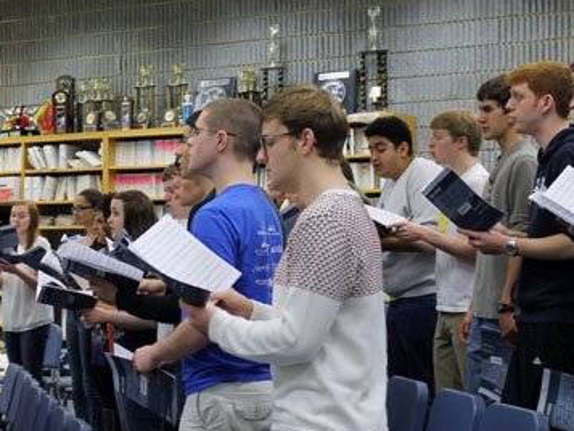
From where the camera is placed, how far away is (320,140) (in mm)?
2701

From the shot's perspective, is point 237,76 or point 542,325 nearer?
point 542,325

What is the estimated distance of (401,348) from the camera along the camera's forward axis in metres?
5.68

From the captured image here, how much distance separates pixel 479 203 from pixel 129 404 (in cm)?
170

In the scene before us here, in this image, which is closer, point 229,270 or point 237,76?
point 229,270

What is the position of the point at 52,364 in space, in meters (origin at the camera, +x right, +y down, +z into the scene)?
(-1.53, 0.97, 7.71)

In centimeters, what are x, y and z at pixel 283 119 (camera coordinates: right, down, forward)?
(-1, -21, 269)

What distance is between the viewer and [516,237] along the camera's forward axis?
4.11 meters

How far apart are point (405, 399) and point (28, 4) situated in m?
8.30

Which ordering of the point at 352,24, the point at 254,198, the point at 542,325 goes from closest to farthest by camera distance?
the point at 254,198 < the point at 542,325 < the point at 352,24

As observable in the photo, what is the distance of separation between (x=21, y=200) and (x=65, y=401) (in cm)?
337

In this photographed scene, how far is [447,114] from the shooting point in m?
5.39

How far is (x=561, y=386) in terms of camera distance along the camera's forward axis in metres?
3.89

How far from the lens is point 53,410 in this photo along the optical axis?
171 inches

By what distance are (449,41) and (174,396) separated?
5.83 metres

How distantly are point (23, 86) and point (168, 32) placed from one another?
1.72m

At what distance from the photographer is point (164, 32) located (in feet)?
35.2

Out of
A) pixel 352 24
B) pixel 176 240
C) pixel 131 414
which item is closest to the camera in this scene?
pixel 176 240

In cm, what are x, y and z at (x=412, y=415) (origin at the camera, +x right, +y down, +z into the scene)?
(44, 70, 413)

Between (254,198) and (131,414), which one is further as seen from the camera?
(131,414)

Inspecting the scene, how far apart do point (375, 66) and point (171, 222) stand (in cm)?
689

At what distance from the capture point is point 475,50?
9248mm

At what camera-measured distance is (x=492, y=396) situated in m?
4.47
